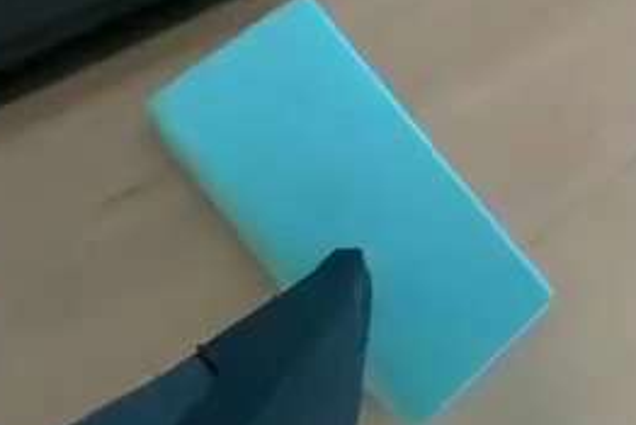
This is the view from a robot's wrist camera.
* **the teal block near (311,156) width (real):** 1.2 inches
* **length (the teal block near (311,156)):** 2.4 inches
